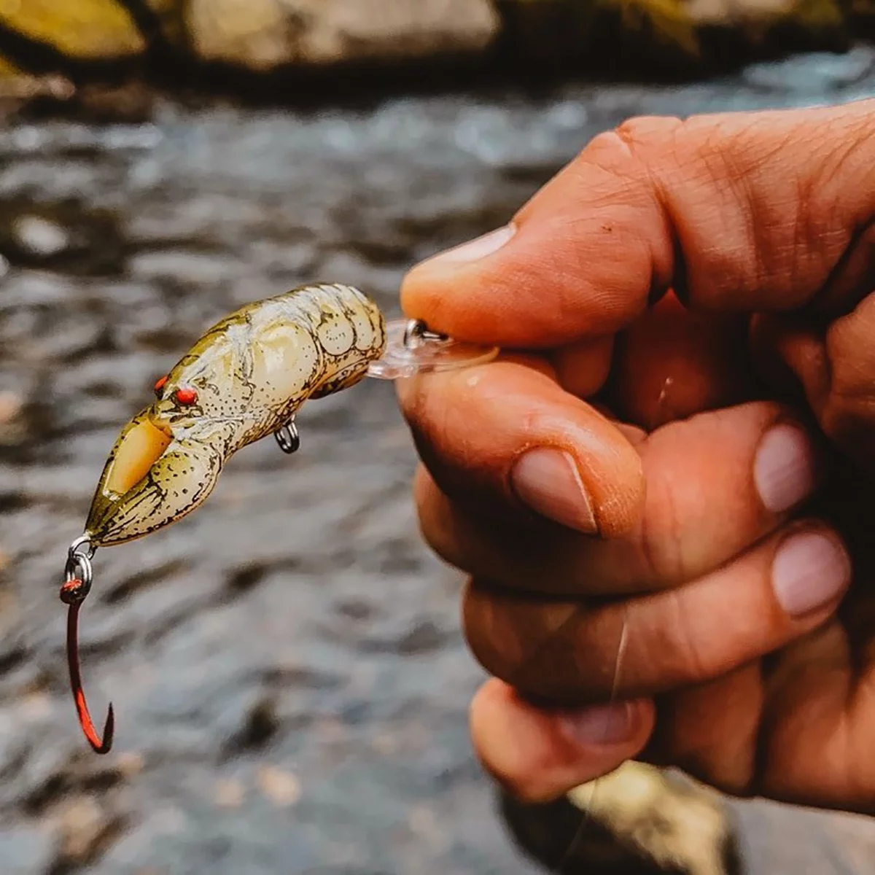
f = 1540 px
Comparing how far pixel [602, 639] and the fishing lure at [235, 417] are from the camera, the nearer is the fishing lure at [235, 417].
In this image, the depth of the fish hook at [74, 603] is roughly 19.5 centimetres.
From the viewpoint of this photo, the metal split ring at [78, 570] is 19.3 centimetres away.
Relative to the camera, pixel [604, 294] sits at a depth of 26.5 centimetres.
The camera is separated from pixel [777, 515] by 27.6 centimetres.
Measured from the camera, pixel [489, 566] is 28.4 centimetres away.
The segment joining the fish hook at [74, 603] and pixel [489, 566] has a length of 10.6 centimetres.
